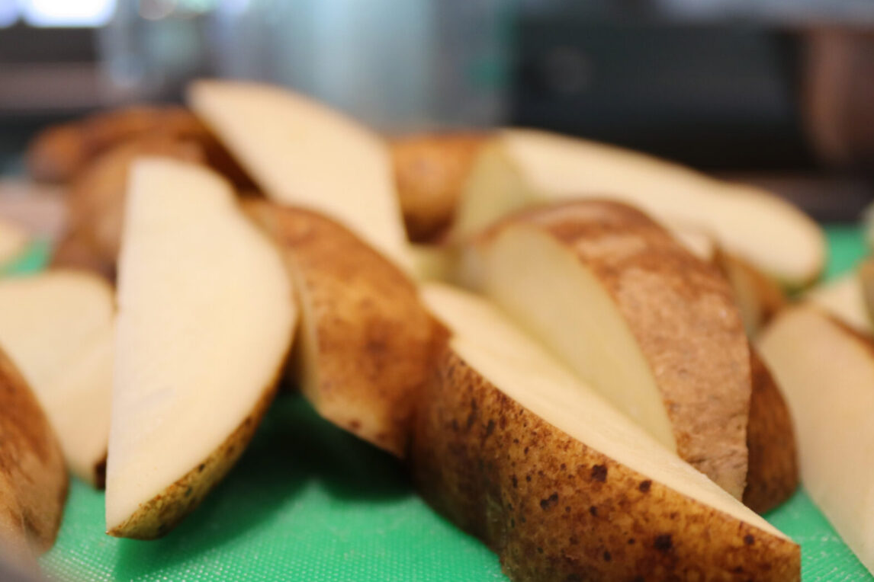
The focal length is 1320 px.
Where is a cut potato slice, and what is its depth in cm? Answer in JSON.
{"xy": [189, 344], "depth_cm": 30.5}
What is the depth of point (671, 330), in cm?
29.8
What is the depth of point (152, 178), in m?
0.368
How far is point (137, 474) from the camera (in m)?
0.280
